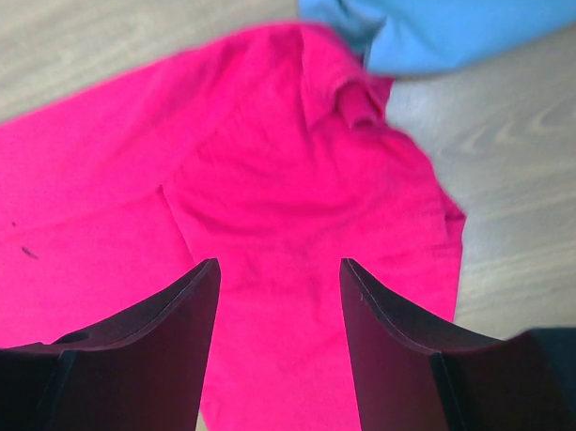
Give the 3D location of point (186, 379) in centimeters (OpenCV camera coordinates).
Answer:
(-2.9, 4.7, 10.4)

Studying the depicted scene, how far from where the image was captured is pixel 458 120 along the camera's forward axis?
0.26 metres

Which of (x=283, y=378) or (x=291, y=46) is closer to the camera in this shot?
(x=291, y=46)

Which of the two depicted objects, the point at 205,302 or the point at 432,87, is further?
the point at 432,87

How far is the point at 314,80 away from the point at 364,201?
0.10 m

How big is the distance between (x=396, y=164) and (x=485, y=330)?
153mm

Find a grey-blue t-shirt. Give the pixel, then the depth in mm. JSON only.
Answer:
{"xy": [459, 24], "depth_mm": 213}

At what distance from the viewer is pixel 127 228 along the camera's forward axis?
12.40 inches

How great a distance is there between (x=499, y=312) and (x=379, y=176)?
0.476 ft

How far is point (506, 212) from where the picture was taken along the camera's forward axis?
265 millimetres

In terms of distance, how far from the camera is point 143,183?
0.30 meters

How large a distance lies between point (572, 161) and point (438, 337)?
0.25 m

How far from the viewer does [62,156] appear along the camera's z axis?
30.4cm

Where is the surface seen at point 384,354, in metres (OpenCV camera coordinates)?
(0.020, 0.029, 0.077)

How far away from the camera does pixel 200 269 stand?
0.13m

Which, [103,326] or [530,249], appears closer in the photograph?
[103,326]

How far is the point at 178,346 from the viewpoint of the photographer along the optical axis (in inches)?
3.82

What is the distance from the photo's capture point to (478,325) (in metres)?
0.29
